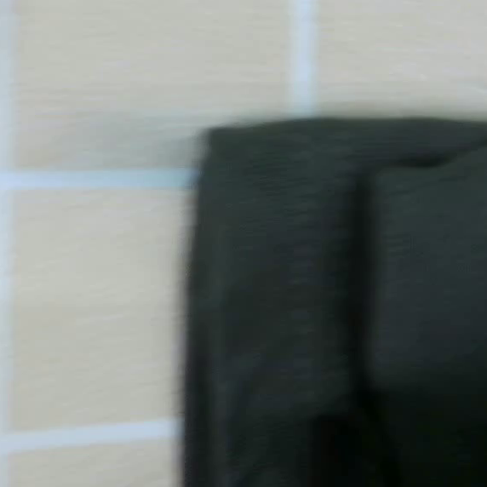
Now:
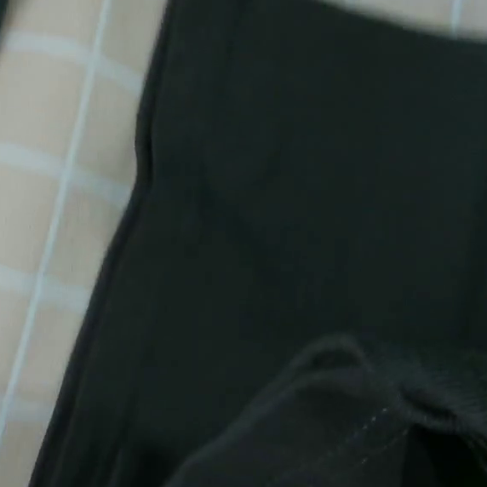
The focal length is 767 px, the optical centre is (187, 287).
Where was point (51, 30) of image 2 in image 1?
out of view
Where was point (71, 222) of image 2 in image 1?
out of view
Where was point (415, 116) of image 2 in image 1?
out of view
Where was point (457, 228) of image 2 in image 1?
out of view
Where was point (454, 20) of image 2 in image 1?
out of view
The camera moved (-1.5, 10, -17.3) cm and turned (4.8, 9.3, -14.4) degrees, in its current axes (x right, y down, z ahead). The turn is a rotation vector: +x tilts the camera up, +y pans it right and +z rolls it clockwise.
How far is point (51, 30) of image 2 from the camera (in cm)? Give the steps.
Match in image 1: out of view, so can't triangulate
Depth ≈ 28.6 cm
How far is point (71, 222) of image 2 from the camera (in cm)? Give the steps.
Match in image 1: out of view, so can't triangulate
Depth ≈ 28.4 cm
